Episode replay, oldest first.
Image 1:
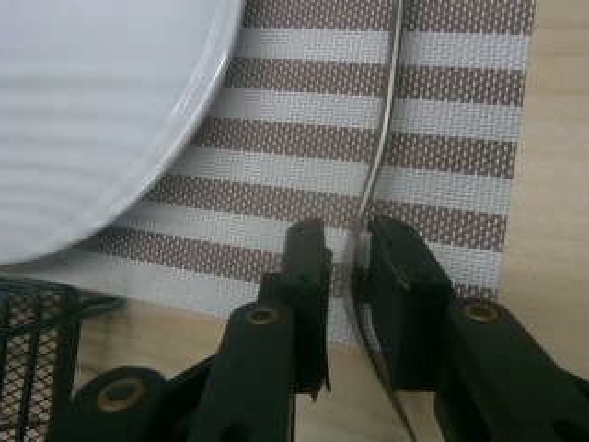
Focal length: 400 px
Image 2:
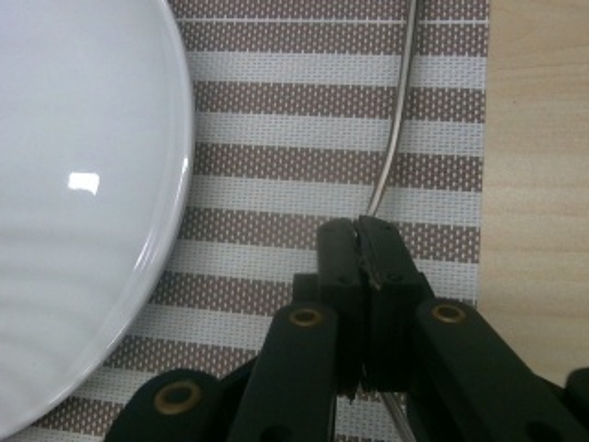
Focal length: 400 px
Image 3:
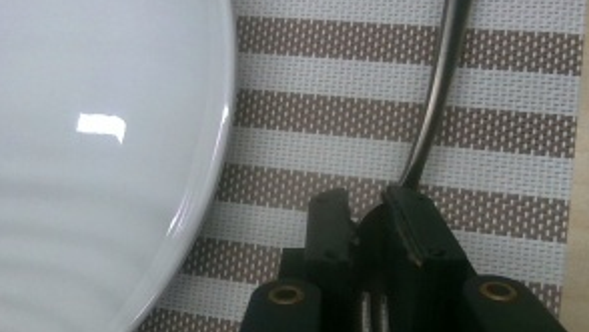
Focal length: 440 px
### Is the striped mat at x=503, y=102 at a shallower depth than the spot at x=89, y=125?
Yes.

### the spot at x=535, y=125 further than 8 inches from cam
No.

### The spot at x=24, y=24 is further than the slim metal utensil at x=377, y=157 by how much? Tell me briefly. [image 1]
1.6 inches.

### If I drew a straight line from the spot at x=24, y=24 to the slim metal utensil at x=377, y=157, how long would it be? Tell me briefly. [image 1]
About 6.2 inches.

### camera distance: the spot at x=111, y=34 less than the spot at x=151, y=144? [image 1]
No.

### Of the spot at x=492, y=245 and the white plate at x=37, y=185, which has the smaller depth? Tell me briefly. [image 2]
I'd say the spot at x=492, y=245.

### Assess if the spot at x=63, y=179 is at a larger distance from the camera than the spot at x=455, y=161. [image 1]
Yes.

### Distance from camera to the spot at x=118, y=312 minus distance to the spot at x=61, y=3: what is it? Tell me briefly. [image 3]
Approximately -1.2 inches.

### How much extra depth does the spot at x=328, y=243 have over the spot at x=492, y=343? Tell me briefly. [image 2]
Roughly 1.2 inches.

